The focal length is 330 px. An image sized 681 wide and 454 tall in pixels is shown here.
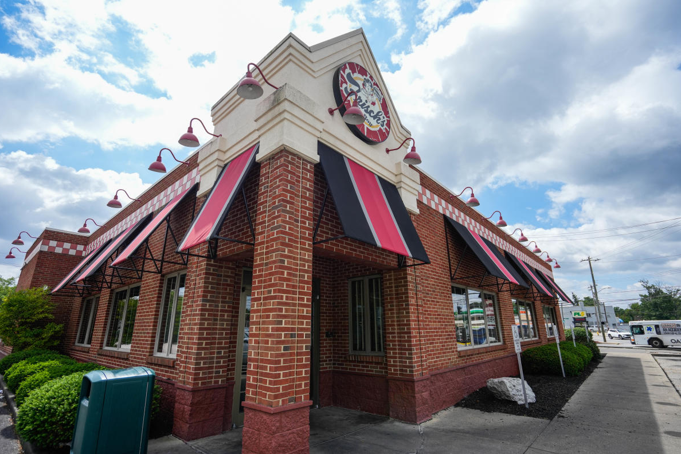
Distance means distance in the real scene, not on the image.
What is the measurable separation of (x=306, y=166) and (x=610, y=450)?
6.22 m

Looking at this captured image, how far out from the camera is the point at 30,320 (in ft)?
38.4

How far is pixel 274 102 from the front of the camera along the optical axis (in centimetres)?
535

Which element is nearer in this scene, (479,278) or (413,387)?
(413,387)

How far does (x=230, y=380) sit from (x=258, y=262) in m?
2.64

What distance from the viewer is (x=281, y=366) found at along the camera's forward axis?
420 cm

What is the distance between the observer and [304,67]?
19.1 feet

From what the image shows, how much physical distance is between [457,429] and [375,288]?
3051 mm

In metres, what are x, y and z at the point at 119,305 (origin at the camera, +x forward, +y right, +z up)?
(9.84, -6.66, -2.36)

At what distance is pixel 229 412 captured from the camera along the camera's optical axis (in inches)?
228

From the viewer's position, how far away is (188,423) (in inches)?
205

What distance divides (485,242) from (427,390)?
6595 mm

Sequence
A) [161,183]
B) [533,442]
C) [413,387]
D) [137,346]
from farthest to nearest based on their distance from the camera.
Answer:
[161,183] > [137,346] > [413,387] > [533,442]

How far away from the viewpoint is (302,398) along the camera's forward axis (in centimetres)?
439

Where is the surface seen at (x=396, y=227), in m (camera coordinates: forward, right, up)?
(5.94, 1.02, 0.00)

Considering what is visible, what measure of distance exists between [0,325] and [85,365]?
22.6 ft

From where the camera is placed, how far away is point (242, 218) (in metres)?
6.14

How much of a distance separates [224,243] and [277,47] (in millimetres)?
3677

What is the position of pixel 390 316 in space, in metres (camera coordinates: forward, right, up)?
(6.76, 1.04, -1.86)

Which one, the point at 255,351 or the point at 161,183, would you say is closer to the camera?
the point at 255,351

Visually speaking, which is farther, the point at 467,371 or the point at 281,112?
the point at 467,371

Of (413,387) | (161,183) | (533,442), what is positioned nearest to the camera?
(533,442)

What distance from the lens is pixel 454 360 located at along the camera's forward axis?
7891 millimetres
